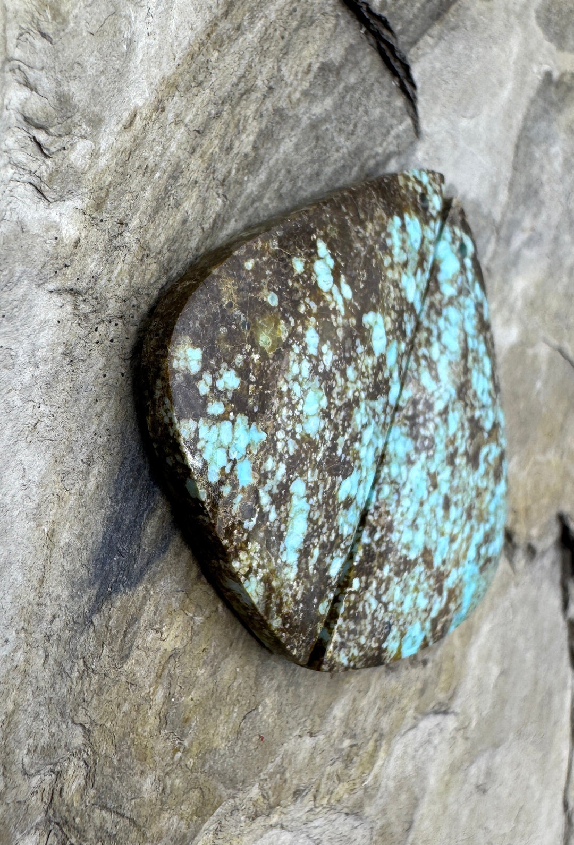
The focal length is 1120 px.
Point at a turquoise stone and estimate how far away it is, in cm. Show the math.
Position in the image: (335, 425)
Edges: (331, 198), (342, 668)
Size in the image = sqrt((342 - 331)^2 + (668 - 198)^2) = 470 px
Real size: about 3.6 cm
Distance from the camera = focal length * real size / size in the image = 1120 * 3.6 / 470 = 8.6 cm
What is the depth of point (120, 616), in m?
0.083
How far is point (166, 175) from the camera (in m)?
0.083
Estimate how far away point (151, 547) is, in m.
0.084
